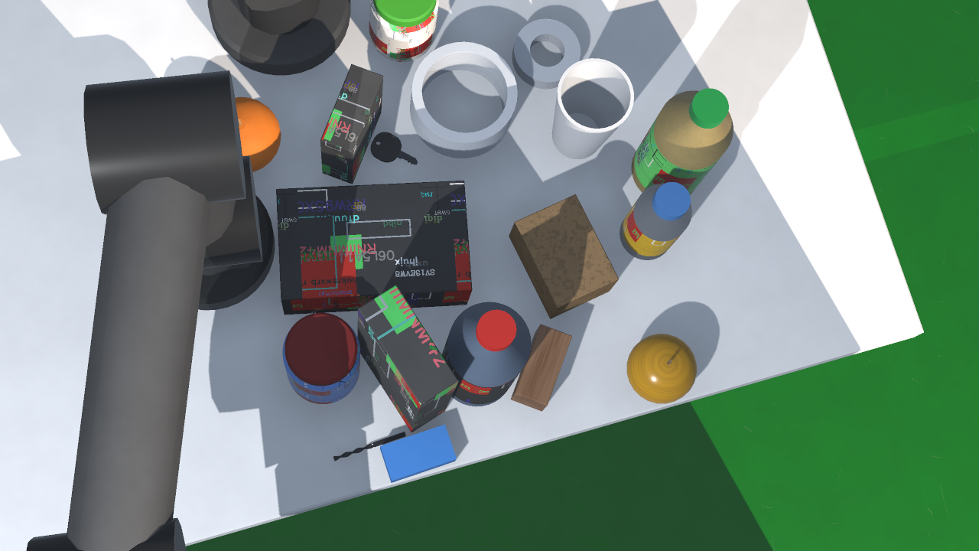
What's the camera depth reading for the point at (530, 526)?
The depth is 1.92 metres.
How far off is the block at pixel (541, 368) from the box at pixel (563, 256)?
They're about 0.10 metres apart.
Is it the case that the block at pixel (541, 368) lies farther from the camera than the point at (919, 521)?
nope
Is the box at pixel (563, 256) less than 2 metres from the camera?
yep
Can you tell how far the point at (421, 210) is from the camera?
It's about 1.29 metres away.
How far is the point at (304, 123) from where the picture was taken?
Approximately 1.37 metres.
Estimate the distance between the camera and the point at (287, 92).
The point at (287, 92) sits about 1.37 metres away.
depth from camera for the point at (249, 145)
It's roughly 1.30 metres from the lens.
